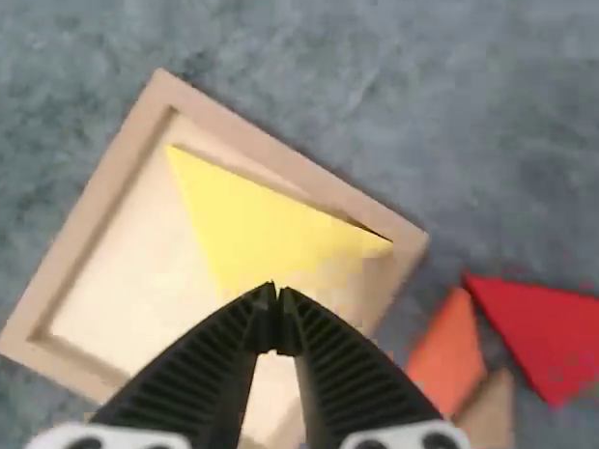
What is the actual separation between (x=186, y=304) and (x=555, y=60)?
182 millimetres

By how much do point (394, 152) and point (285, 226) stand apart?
0.055 metres

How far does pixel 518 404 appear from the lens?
0.622ft

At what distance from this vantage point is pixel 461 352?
18.0 centimetres

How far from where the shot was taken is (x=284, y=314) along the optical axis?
0.387 ft

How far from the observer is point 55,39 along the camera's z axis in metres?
0.179

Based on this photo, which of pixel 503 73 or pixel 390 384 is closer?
pixel 390 384

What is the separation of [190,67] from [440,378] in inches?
6.42

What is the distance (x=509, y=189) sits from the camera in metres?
0.182

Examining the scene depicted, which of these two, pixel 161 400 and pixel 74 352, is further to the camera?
pixel 74 352

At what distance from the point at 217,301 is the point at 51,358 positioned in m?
0.071

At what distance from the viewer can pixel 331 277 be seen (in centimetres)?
17.5

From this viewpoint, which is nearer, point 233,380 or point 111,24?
point 233,380

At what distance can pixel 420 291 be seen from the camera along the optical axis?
18.4 centimetres

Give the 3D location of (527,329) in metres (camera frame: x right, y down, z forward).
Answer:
(0.095, 0.044, 0.179)

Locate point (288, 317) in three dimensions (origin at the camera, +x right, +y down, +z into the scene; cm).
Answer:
(-0.3, 2.5, 11.7)

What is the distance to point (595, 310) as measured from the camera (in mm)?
180

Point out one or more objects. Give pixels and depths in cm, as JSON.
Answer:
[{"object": "square wooden tray", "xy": [93, 208], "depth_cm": 17.5}, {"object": "red triangle", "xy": [553, 333], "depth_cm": 17.9}]
